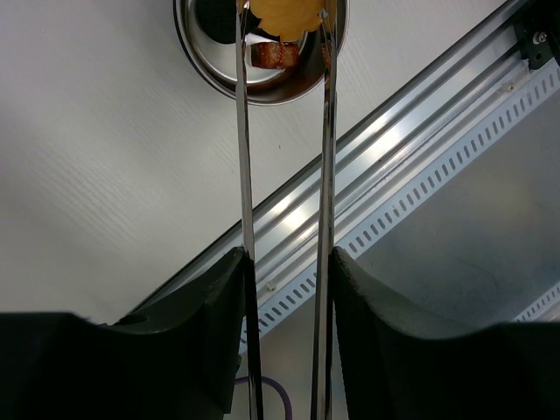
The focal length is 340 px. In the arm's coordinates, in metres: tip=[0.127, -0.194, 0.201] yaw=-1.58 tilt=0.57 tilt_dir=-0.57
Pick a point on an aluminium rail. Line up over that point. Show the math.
Aluminium rail: at (411, 130)
Where the gripper would land: (223, 155)
Gap right in the picture: about 0.204 m
Gap up in the picture: about 0.011 m
Picture right, in the arm's axes = (cos(yaw), sin(yaw)) = (cos(-1.58), sin(-1.58)) = (-0.009, -1.000)
Picture up, in the arm's axes = (-sin(yaw), cos(yaw)) = (1.000, -0.009)
Move = gap right * picture right + gap up * picture up = 0.204 * (-0.009, -1.000) + 0.011 * (1.000, -0.009) = (0.009, -0.204) m
Target = tip + move = (0.127, -0.194) + (0.009, -0.204) = (0.136, -0.398) m
Distance to move = sqrt(0.009^2 + (-0.204)^2) = 0.204 m
Already lined up (within 0.02 m)? 0.204 >= 0.02, so no
